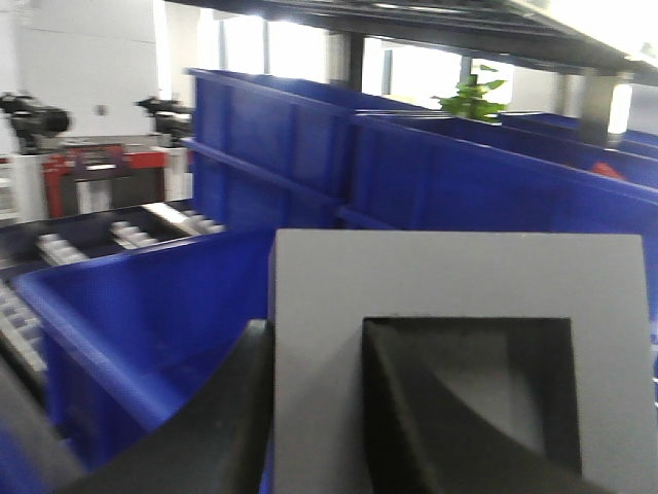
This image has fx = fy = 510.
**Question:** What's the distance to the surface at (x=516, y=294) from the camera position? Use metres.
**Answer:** ~0.119 m

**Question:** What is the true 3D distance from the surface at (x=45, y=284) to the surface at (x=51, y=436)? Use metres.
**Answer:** ~0.153 m

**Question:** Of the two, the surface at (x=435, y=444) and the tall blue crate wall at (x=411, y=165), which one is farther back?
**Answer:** the tall blue crate wall at (x=411, y=165)

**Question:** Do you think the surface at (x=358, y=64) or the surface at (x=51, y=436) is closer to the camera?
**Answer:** the surface at (x=51, y=436)

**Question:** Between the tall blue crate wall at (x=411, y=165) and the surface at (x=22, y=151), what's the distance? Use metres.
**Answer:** ~1.382 m

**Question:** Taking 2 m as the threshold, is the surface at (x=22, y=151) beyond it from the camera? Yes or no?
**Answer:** no

